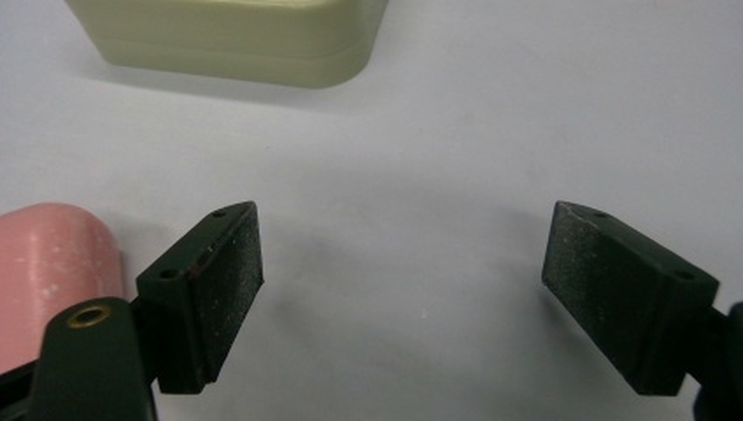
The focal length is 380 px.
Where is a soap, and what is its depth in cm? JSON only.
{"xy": [48, 264], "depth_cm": 9.0}
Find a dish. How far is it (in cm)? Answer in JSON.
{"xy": [237, 34], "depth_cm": 13.4}
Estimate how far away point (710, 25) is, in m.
0.154
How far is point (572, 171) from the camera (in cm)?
12.4
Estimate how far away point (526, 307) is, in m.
0.103
